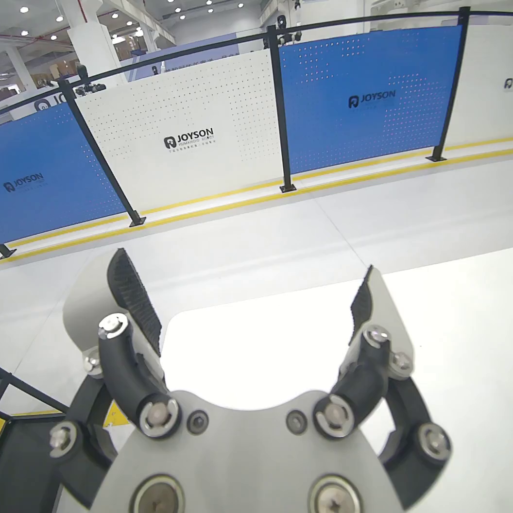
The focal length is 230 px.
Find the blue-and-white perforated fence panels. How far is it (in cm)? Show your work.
Pixel: (325, 136)
Endpoints: (365, 33), (383, 155)
Span in the image = sqrt((383 - 365)^2 + (155 - 33)^2) = 123 px
Actual span: about 91.9 cm
Depth = focal length * actual span / span in the image = 230 * 91.9 / 123 = 171.8 cm
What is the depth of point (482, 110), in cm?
187.6
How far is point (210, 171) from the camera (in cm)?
199.3
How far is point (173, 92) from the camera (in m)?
1.59
